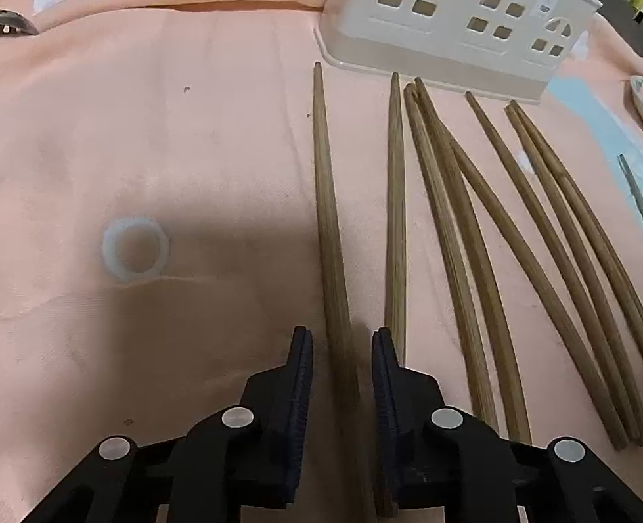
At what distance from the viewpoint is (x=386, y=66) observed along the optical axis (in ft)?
0.780

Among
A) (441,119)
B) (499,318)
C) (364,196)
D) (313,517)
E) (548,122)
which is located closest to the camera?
(313,517)

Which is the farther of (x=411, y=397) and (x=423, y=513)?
(x=423, y=513)

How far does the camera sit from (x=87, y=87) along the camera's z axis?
0.569ft

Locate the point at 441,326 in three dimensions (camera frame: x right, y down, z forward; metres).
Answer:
(0.046, 0.025, 0.150)

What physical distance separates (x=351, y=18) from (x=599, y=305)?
21.4 centimetres

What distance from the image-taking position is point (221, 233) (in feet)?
0.485

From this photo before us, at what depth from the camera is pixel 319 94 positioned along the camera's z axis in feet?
0.680

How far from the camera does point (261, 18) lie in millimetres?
246

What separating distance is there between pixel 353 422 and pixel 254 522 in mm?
45

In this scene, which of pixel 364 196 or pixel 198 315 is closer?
pixel 198 315

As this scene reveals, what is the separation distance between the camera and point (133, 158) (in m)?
0.157

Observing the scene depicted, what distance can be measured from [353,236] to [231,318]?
60 mm

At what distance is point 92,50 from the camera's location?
188mm

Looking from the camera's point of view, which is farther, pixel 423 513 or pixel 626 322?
pixel 626 322

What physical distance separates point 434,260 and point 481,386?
0.056 meters

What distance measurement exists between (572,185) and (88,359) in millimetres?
270

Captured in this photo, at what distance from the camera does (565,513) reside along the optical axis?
0.050 metres

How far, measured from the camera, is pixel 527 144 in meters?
0.238

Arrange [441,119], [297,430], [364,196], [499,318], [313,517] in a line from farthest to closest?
1. [441,119]
2. [364,196]
3. [499,318]
4. [313,517]
5. [297,430]

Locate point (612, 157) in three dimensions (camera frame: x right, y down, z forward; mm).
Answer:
(255, -88, 279)

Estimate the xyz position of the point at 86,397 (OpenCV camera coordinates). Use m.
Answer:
(-0.073, 0.043, 0.105)

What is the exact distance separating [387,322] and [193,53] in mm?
184
